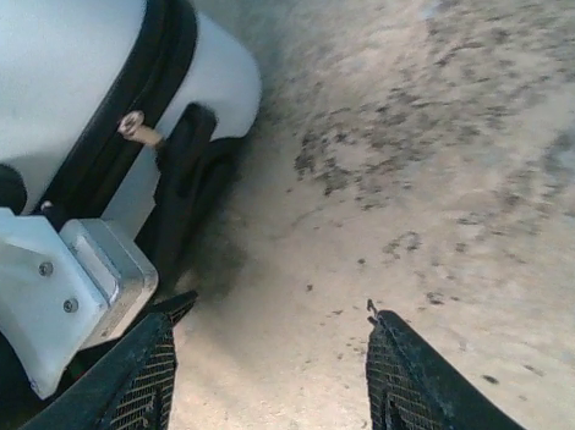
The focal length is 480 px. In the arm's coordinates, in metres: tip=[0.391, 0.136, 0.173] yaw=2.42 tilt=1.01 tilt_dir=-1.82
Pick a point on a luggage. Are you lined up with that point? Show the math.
Luggage: pixel (7, 29)
Going straight down, the gripper lands at: (485, 349)
Gap right in the image ≈ -0.130 m
Gap up in the image ≈ 0.128 m
Image right, in the arm's axes = (cos(yaw), sin(yaw)) = (cos(2.42), sin(2.42)) = (-0.751, 0.661)
Image up, in the arm's axes = (-sin(yaw), cos(yaw)) = (-0.661, -0.751)
Move = gap right · image right + gap up · image up = -0.130 · (-0.751, 0.661) + 0.128 · (-0.661, -0.751) = (0.013, -0.182) m
Target = tip + move = (0.391, 0.136) + (0.013, -0.182) = (0.404, -0.046) m
Distance to move = √(0.013² + (-0.182)²) = 0.182 m
Lined up (within 0.02 m)? 0.182 ≥ 0.02, so no
